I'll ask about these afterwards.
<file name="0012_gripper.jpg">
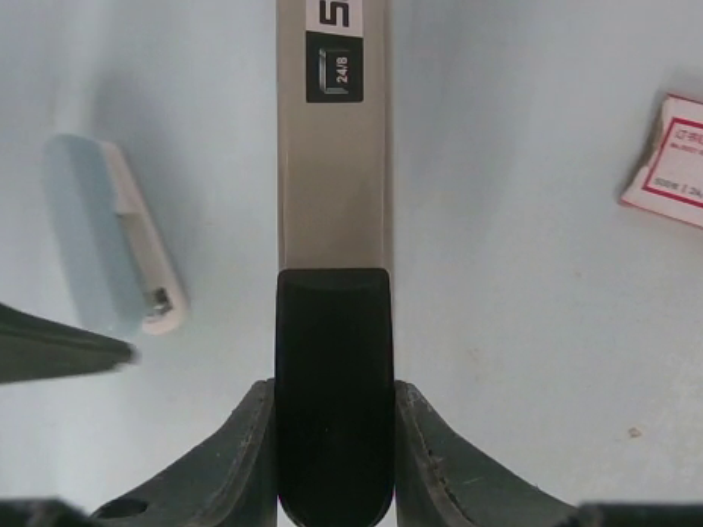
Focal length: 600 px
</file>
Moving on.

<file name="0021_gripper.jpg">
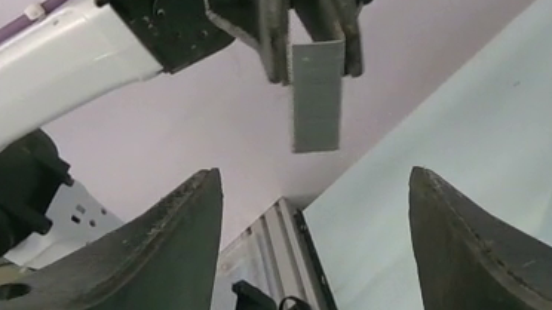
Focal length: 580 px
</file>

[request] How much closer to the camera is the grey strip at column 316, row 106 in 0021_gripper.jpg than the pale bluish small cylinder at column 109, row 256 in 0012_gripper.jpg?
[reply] 0.127 m
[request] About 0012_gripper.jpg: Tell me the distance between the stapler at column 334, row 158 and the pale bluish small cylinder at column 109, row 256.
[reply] Roughly 0.181 m
